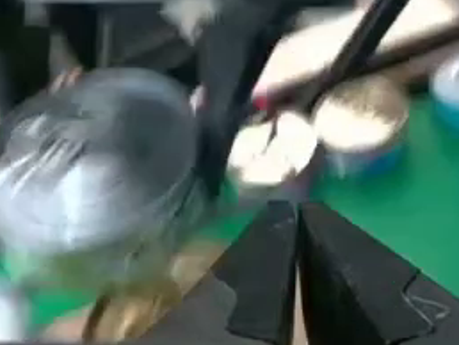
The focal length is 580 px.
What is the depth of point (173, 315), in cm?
6.5
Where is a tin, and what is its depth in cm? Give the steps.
Position in the image: (363, 109)
Endpoints: (319, 138), (407, 116)
Span in the image = sqrt((407 - 319)**2 + (138 - 116)**2) = 91 px
Actual span ~ 8.0 cm
Distance = focal length * actual span / span in the image = 580 * 8.0 / 91 = 51.0 cm
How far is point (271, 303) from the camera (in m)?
0.066
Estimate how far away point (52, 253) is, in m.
0.179
